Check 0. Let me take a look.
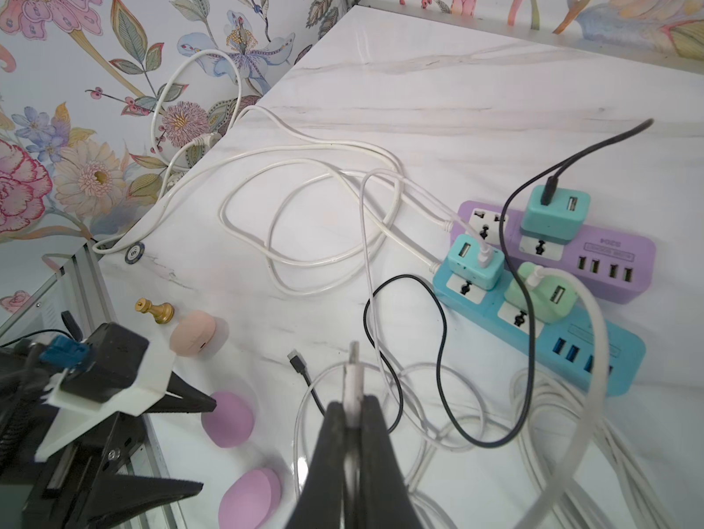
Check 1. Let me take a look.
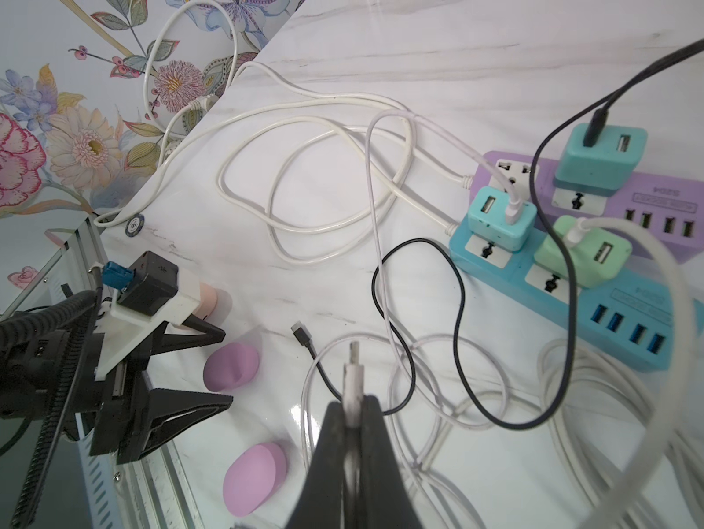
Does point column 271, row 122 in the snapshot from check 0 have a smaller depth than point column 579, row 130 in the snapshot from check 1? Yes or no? No
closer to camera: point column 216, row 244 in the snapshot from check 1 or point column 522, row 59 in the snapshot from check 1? Point column 522, row 59 in the snapshot from check 1
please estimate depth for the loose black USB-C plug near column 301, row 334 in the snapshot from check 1 Roughly 31 cm
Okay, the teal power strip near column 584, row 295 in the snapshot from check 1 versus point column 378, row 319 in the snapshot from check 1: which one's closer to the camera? The teal power strip near column 584, row 295 in the snapshot from check 1
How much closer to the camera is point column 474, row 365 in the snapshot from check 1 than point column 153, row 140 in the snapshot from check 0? 29 cm
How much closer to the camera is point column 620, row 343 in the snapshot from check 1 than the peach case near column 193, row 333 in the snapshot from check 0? 17 cm
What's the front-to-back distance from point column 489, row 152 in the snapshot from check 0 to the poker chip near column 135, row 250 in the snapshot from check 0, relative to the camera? Roughly 14 cm
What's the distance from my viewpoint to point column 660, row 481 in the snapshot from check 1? Roughly 20 cm
